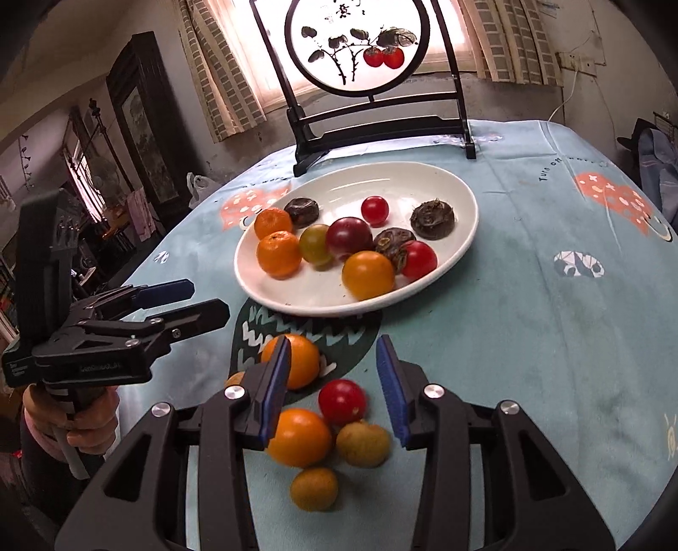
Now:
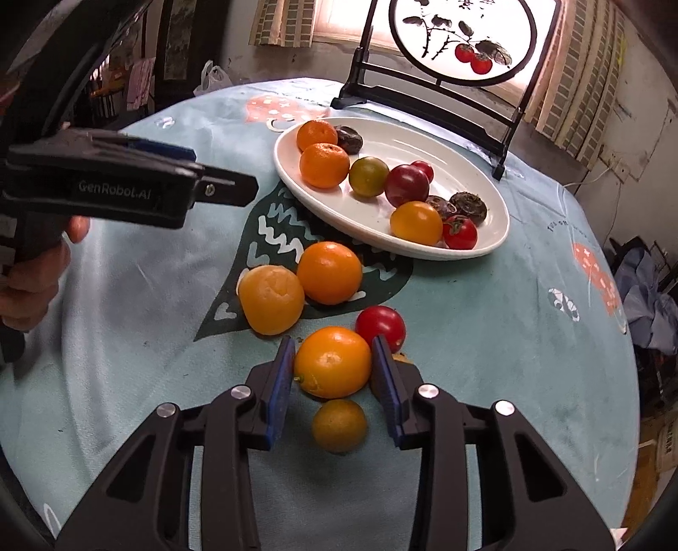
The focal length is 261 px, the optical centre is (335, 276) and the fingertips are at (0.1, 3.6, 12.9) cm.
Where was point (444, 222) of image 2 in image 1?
[393, 259]
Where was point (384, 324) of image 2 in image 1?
[340, 398]
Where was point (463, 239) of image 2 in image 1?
[419, 266]
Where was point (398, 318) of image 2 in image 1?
[354, 388]
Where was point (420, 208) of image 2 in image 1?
[359, 261]
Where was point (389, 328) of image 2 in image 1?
[345, 401]
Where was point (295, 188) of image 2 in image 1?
[251, 294]
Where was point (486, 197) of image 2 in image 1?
[451, 194]
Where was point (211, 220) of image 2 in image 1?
[209, 340]
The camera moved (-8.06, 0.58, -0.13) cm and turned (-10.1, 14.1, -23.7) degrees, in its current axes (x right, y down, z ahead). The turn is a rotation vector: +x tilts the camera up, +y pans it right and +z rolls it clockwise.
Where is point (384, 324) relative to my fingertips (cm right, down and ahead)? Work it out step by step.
In image 1: (340, 398)
Lens distortion: small
Corrected for the turn = (340, 398) rotated by (10.1, -14.1, 23.7) degrees = (238, 330)
Shift in x = 238 − 384 = -146 px
Pixels from centre = 238 − 335 = -97 px
Depth = (focal length × move right − pixels from centre × move ahead) / shift = (261 × (-8.06) − (-97) × (-0.13)) / (-146) = (-2103.66 − 12.61) / (-146) = -2116.27 / (-146) = 14.5 cm
Right of the camera = (x − centre x) × depth / focal length = (384 − 335) × 14.5 / 261 = 2.7 cm
Down from the camera = (y − centre y) × depth / focal length = (324 − 276) × 14.5 / 261 = 2.7 cm
Offset = (right, down, depth) − fingertips = (2.7, 2.7, 14.5) − (0.1, 3.6, 12.9) = (2.6, -0.9, 1.6) cm
Is that point where the fingertips would close? no
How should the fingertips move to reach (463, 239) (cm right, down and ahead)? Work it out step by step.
In image 1: (419, 266)
Lens distortion: too large to triangulate
Depth ≈ 18.2 cm
Right of the camera ≈ 9.8 cm
Down from the camera ≈ -2.9 cm
Offset = (right, down, depth) − fingertips = (9.8, -2.9, 18.2) − (0.1, 3.6, 12.9) = (9.7, -6.5, 5.3) cm
Is that point where the fingertips would close? no
